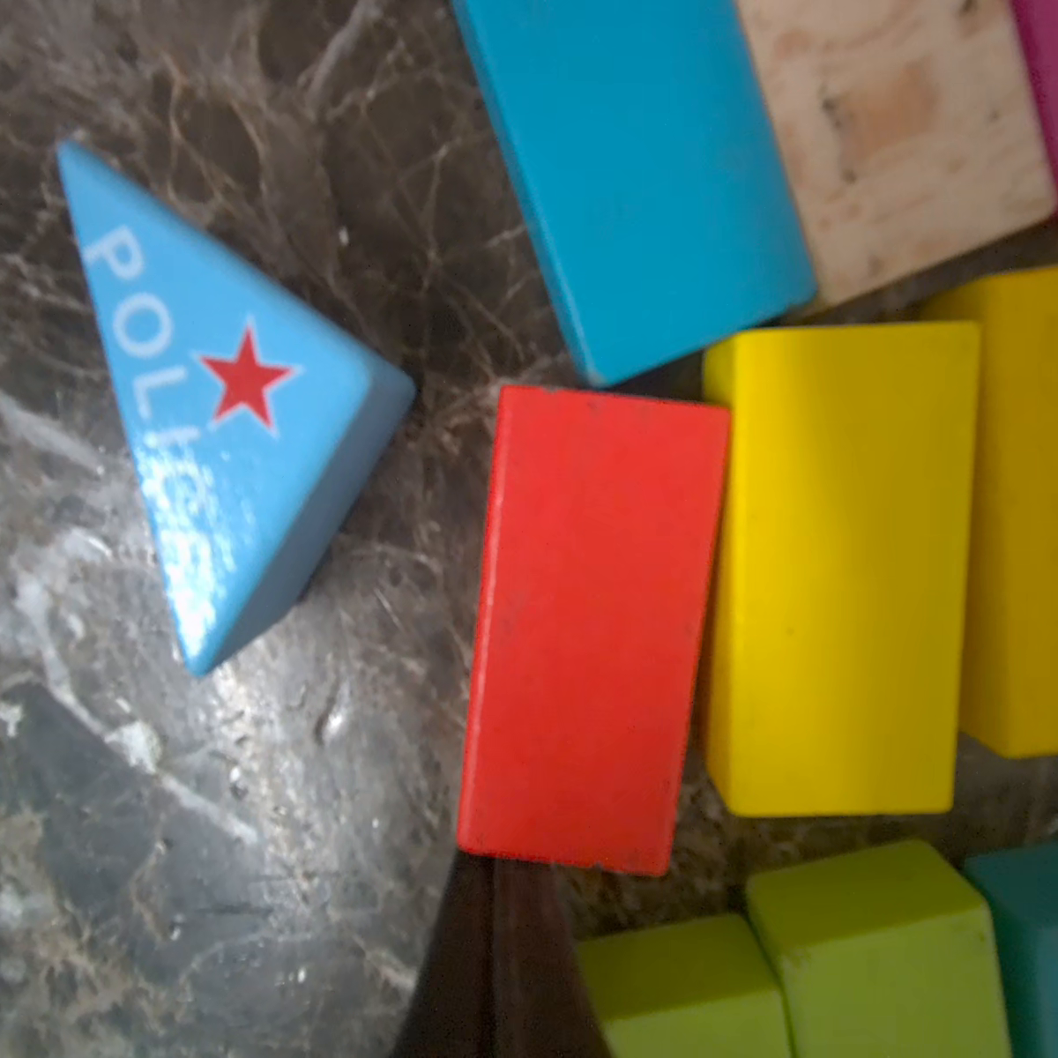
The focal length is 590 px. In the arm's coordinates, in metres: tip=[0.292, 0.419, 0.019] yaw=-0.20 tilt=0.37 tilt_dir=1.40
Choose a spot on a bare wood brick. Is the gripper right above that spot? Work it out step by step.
Bare wood brick: at (899, 138)
Spot straight below the gripper: (502, 849)
Offset right in the picture: about 0.047 m
Offset up in the picture: about 0.095 m
Picture right, in the arm's axes = (cos(yaw), sin(yaw)) = (cos(-0.20), sin(-0.20)) = (0.980, -0.199)
Picture up, in the arm's axes = (-sin(yaw), cos(yaw)) = (0.199, 0.980)
Move = offset right * picture right + offset up * picture up = 0.047 * (0.980, -0.199) + 0.095 * (0.199, 0.980) = (0.065, 0.084) m
Target = tip + move = (0.292, 0.419) + (0.065, 0.084) = (0.357, 0.503) m
Distance to move = sqrt(0.065^2 + 0.084^2) = 0.106 m
Lined up (within 0.02 m)? 0.106 >= 0.02, so no
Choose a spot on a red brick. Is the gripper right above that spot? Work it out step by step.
Red brick: at (591, 632)
Spot straight below the gripper: (502, 849)
Offset right in the picture: about 0.011 m
Offset up in the picture: about 0.039 m
Picture right, in the arm's axes = (cos(yaw), sin(yaw)) = (cos(-0.20), sin(-0.20)) = (0.980, -0.199)
Picture up, in the arm's axes = (-sin(yaw), cos(yaw)) = (0.199, 0.980)
Move = offset right * picture right + offset up * picture up = 0.011 * (0.980, -0.199) + 0.039 * (0.199, 0.980) = (0.019, 0.036) m
Target = tip + move = (0.292, 0.419) + (0.019, 0.036) = (0.311, 0.455) m
Distance to move = sqrt(0.019^2 + 0.036^2) = 0.041 m
Lined up (within 0.02 m)? 0.041 >= 0.02, so no
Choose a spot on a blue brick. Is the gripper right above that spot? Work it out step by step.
Blue brick: at (635, 174)
Spot straight below the gripper: (502, 849)
Offset right in the picture: about 0.016 m
Offset up in the picture: about 0.092 m
Picture right, in the arm's axes = (cos(yaw), sin(yaw)) = (cos(-0.20), sin(-0.20)) = (0.980, -0.199)
Picture up, in the arm's axes = (-sin(yaw), cos(yaw)) = (0.199, 0.980)
Move = offset right * picture right + offset up * picture up = 0.016 * (0.980, -0.199) + 0.092 * (0.199, 0.980) = (0.034, 0.087) m
Target = tip + move = (0.292, 0.419) + (0.034, 0.087) = (0.326, 0.506) m
Distance to move = sqrt(0.034^2 + 0.087^2) = 0.093 m
Lined up (within 0.02 m)? 0.093 >= 0.02, so no
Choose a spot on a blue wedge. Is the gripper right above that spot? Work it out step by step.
Blue wedge: at (220, 394)
Spot straight below the gripper: (502, 849)
Offset right in the picture: about -0.030 m
Offset up in the picture: about 0.065 m
Picture right, in the arm's axes = (cos(yaw), sin(yaw)) = (cos(-0.20), sin(-0.20)) = (0.980, -0.199)
Picture up, in the arm's axes = (-sin(yaw), cos(yaw)) = (0.199, 0.980)
Move = offset right * picture right + offset up * picture up = -0.030 * (0.980, -0.199) + 0.065 * (0.199, 0.980) = (-0.016, 0.070) m
Target = tip + move = (0.292, 0.419) + (-0.016, 0.070) = (0.276, 0.489) m
Distance to move = sqrt((-0.016)^2 + 0.070^2) = 0.072 m
Lined up (within 0.02 m)? 0.072 >= 0.02, so no
